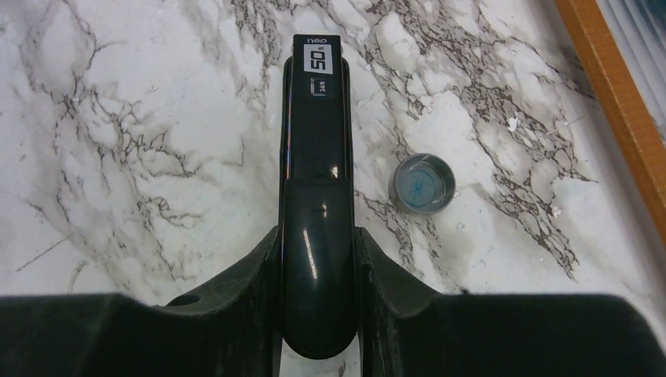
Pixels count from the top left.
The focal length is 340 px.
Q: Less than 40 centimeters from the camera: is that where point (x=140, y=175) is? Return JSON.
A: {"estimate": true}
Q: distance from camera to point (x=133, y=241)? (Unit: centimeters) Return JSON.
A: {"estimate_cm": 18.0}
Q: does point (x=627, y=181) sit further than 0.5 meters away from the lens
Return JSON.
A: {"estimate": false}
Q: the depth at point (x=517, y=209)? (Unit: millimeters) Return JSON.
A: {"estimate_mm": 191}
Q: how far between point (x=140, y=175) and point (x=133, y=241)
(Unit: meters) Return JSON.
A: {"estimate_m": 0.036}
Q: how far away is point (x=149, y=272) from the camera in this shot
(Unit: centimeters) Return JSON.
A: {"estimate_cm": 17.8}
